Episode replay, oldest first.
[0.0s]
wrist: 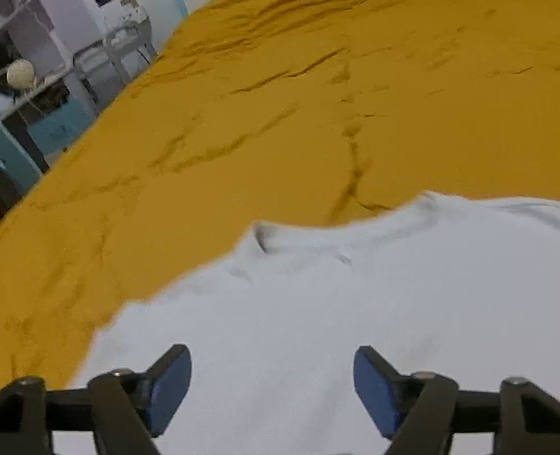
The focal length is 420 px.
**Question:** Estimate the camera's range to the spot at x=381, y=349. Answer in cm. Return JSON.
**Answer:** {"answer_cm": 28.3}

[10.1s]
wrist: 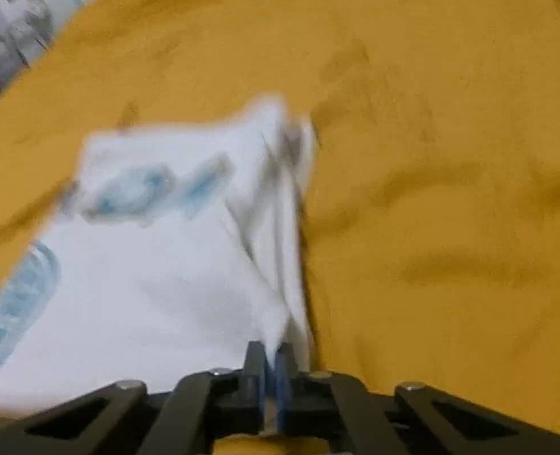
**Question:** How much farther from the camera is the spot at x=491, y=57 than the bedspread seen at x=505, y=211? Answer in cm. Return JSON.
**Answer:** {"answer_cm": 18.7}

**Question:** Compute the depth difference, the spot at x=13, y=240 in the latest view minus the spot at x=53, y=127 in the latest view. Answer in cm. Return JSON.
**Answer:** {"answer_cm": -32.4}

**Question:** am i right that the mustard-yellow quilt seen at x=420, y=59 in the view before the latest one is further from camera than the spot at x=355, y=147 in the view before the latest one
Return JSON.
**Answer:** {"answer": true}

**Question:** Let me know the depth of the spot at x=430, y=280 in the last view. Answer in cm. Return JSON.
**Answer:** {"answer_cm": 21.1}

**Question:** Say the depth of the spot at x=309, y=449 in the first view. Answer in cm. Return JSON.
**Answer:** {"answer_cm": 24.2}

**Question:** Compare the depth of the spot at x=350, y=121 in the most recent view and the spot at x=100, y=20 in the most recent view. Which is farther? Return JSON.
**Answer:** {"answer": "spot at x=100, y=20 in the most recent view"}

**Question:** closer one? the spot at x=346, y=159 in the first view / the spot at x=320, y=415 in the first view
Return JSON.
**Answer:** {"answer": "spot at x=320, y=415 in the first view"}

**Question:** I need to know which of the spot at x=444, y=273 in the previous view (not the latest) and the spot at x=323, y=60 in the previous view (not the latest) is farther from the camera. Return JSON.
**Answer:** {"answer": "spot at x=323, y=60 in the previous view (not the latest)"}

